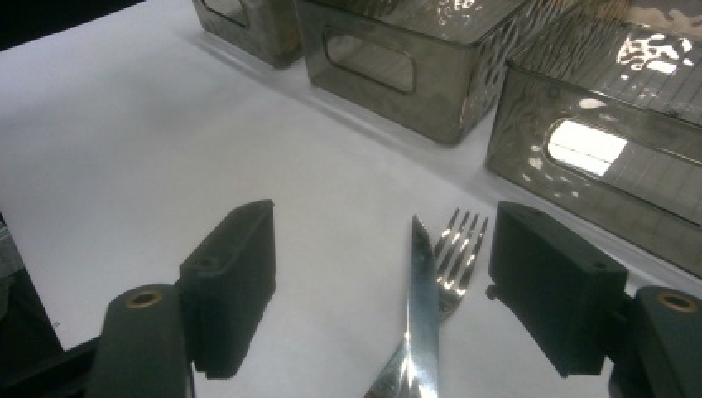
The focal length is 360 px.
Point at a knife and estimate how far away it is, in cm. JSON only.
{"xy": [423, 296], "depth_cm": 18.1}
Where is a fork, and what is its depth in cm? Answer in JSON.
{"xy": [452, 261], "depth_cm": 19.8}
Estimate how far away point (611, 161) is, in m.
0.228
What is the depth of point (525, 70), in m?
0.178
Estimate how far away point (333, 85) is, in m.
0.299
